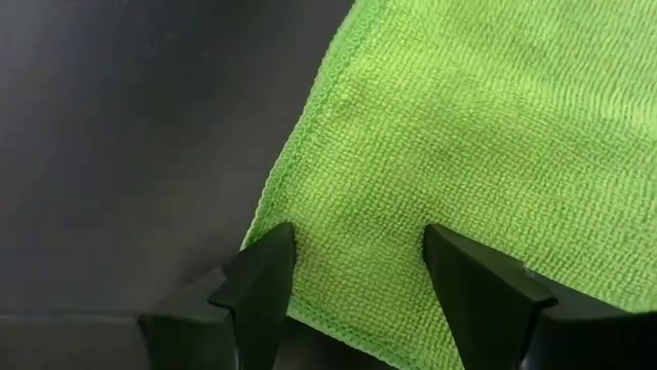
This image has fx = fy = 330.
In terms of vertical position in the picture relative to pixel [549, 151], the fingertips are further down.
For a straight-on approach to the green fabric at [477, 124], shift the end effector 4.1cm to the right and 3.7cm up.
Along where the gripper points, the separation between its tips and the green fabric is 1.9cm.
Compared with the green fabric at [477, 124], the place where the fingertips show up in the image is lower.
